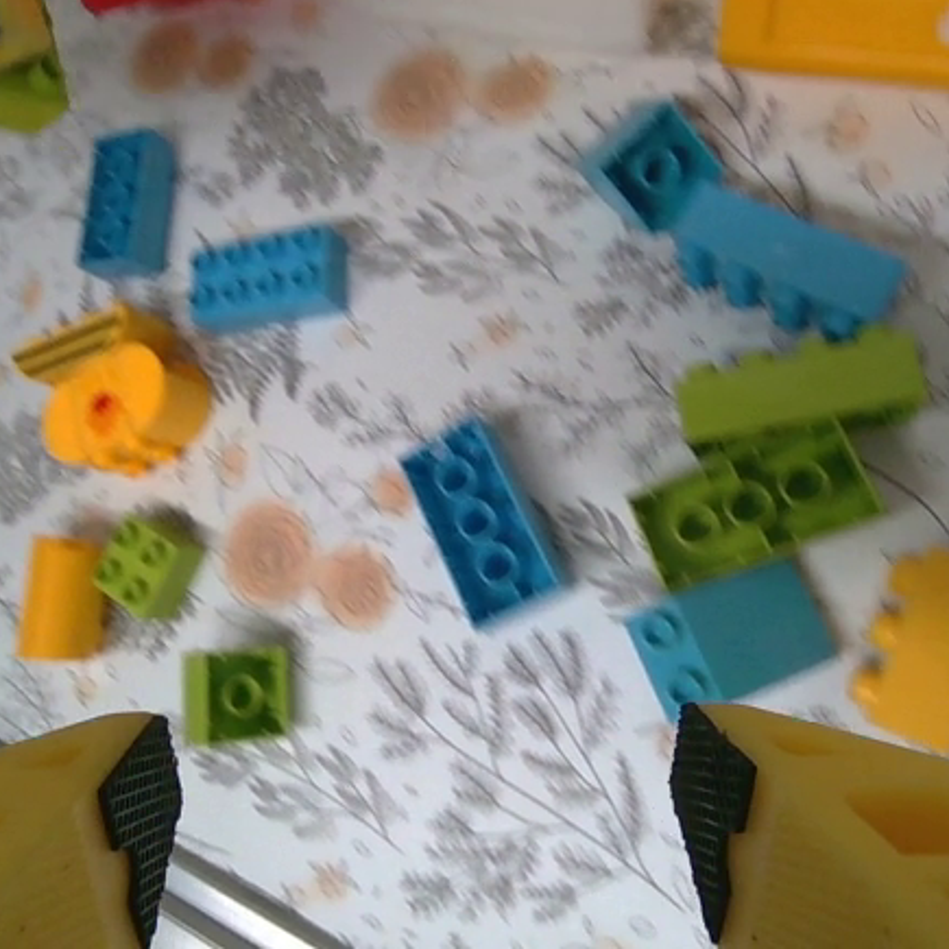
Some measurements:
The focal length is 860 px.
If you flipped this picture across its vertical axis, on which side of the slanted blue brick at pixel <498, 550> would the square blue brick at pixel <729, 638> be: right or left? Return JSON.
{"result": "left"}
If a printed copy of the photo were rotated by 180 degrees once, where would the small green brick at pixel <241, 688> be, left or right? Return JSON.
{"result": "right"}
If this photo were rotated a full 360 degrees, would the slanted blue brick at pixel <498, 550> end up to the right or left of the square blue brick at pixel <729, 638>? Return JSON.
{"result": "left"}
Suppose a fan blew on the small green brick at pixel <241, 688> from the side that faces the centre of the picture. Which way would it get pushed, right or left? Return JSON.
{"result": "left"}
